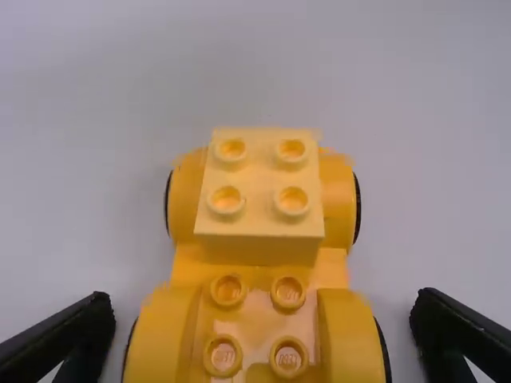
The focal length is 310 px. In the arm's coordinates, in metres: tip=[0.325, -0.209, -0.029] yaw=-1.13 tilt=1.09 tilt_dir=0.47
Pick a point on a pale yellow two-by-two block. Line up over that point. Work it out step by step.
Pale yellow two-by-two block: pixel (260, 192)
Spot straight below the gripper: (263, 307)
Offset right in the image ≈ 0.001 m
Offset up in the image ≈ 0.021 m
Image right, in the arm's axes = (cos(yaw), sin(yaw)) = (cos(-1.13), sin(-1.13)) = (0.427, -0.904)
Image up, in the arm's axes = (-sin(yaw), cos(yaw)) = (0.904, 0.427)
Move = offset right × image right + offset up × image up = 0.001 × (0.427, -0.904) + 0.021 × (0.904, 0.427) = (0.019, 0.008) m
New position = tip + move = (0.325, -0.209) + (0.019, 0.008) = (0.344, -0.201) m
Length of the move = √(0.019² + 0.008²) = 0.021 m
Lined up before moving (within 0.02 m)? 0.021 ≥ 0.02, so no
